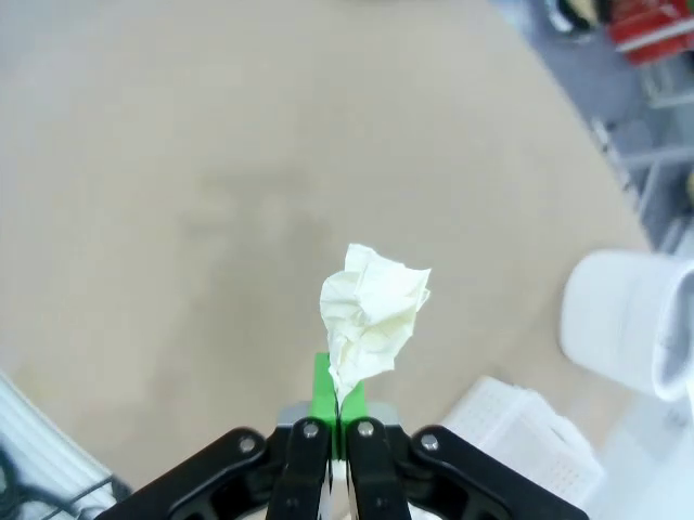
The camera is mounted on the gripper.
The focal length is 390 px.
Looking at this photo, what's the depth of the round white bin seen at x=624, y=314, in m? 0.29 meters
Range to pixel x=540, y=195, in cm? 36 centimeters
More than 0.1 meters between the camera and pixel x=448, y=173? yep
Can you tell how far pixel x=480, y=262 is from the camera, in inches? 14 inches
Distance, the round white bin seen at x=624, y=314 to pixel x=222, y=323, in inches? 14 inches
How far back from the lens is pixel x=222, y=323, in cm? 30 centimeters
